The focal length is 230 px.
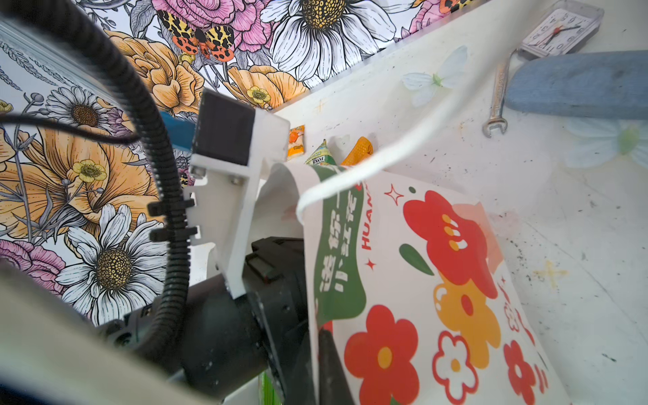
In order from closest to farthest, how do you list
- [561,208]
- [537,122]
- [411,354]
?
1. [411,354]
2. [561,208]
3. [537,122]

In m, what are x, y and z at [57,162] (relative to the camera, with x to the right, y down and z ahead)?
(-0.645, -0.123, 0.563)

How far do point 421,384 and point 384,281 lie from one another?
0.160ft

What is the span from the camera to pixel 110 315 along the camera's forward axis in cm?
60.6

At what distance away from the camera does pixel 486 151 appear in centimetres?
31.4

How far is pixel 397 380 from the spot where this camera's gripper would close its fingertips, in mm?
48

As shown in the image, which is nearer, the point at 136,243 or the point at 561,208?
the point at 561,208

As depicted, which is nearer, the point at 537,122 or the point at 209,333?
the point at 209,333

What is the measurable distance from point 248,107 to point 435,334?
0.155 meters

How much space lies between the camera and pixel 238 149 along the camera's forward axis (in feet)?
0.362

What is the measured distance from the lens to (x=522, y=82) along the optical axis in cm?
28.8

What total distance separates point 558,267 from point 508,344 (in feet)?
0.474

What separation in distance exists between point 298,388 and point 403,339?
0.258ft

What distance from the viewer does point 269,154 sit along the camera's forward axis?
0.118m

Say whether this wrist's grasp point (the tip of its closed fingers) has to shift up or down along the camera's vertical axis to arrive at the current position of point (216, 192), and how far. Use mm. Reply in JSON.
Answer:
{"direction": "up", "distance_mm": 61}

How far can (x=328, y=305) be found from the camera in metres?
0.101

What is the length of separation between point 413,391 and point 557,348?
0.741 feet

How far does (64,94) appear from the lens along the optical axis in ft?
1.931

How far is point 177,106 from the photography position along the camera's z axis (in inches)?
28.26

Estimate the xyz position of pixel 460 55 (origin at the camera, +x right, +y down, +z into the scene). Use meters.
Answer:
(0.239, -0.250, 0.381)

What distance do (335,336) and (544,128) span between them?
14.45 inches

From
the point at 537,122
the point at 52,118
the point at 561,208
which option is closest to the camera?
the point at 561,208

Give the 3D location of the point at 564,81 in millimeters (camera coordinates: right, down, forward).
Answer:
(281, -142, 260)

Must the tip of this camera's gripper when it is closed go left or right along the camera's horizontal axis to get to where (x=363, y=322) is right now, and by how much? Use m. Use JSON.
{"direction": "right", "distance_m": 0.024}

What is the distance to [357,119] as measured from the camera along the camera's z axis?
0.464m

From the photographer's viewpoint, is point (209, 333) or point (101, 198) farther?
point (101, 198)

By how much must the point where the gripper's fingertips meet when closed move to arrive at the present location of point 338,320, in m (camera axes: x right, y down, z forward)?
(0.010, -0.006, 0.008)
